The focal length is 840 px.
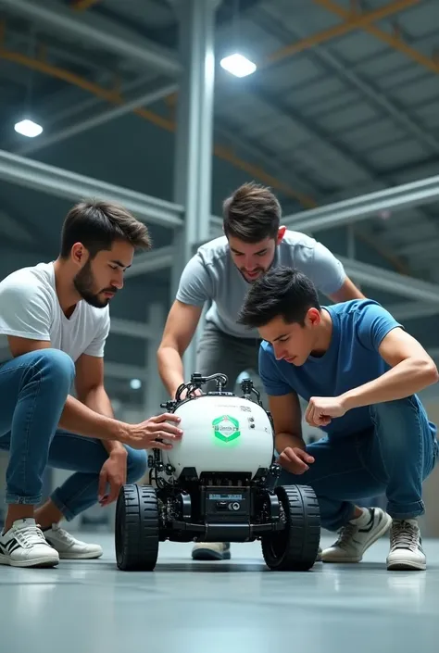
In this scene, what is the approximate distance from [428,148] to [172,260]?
148 inches

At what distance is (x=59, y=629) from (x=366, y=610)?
0.38 meters

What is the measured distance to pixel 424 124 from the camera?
698cm

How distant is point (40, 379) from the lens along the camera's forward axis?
70.1 inches

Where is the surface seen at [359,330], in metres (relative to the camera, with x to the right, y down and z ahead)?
(0.31, 0.01, 1.85)

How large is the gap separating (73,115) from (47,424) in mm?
5213

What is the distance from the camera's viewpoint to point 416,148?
23.7ft

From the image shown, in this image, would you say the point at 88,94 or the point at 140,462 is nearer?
the point at 140,462

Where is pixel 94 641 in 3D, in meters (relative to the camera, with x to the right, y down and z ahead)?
(-0.12, 0.30, 0.80)

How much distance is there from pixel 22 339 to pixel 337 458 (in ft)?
2.65

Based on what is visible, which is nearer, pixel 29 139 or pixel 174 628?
pixel 174 628

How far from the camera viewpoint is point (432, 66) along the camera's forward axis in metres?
6.20

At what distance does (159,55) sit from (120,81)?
1755mm

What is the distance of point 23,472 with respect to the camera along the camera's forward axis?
1761 millimetres

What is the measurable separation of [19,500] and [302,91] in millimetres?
5747

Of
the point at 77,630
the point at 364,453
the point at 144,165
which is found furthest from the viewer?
the point at 144,165

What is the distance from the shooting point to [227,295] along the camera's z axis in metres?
2.36

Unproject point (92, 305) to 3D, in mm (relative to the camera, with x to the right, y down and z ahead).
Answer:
(-303, -51, 1999)

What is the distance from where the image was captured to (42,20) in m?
4.44

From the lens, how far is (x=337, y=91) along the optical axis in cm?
681

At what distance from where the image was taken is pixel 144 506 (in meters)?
1.62

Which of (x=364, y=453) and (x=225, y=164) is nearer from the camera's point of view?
(x=364, y=453)

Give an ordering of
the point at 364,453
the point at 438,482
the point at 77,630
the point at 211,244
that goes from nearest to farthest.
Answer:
the point at 77,630
the point at 364,453
the point at 211,244
the point at 438,482
